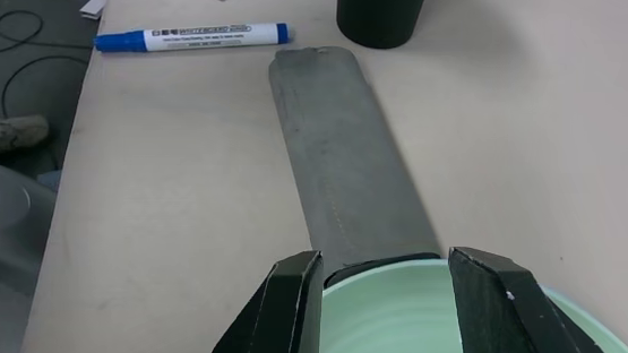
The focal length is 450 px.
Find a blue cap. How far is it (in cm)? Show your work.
Location: (130, 41)
Edges: (94, 41), (144, 41)
Span in pixels = 144 − 94 = 50 px
Real span ≈ 2.8 cm
Depth = focal length × real span ÷ span in pixels = 450 × 2.8 ÷ 50 = 25.2 cm
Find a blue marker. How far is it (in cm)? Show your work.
Location: (258, 33)
Edges: (94, 43), (288, 32)
Span in pixels = √((288 − 94)² + (43 − 32)²) = 194 px
Real span ≈ 11.3 cm
Depth = focal length × real span ÷ span in pixels = 450 × 11.3 ÷ 194 = 26.2 cm
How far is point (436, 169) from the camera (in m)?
0.241
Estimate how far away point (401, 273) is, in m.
0.180
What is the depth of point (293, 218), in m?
0.216
